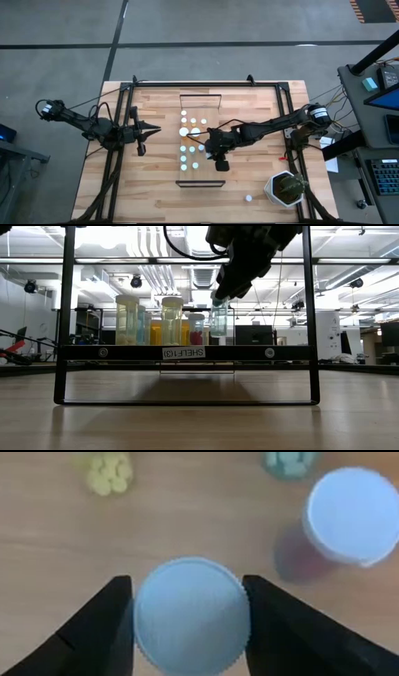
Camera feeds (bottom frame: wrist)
the white cap located at (189, 618) z distance from camera: 10 cm.
nearer item, pixel (194, 665) vs pixel (226, 501): Pixel (194, 665).
pixel (118, 638) distance from lens: 8 cm.
pixel (334, 467) camera range: 19 cm.
lens-to-pixel (23, 642) distance: 18 cm.
pixel (171, 555) depth from viewpoint: 19 cm.
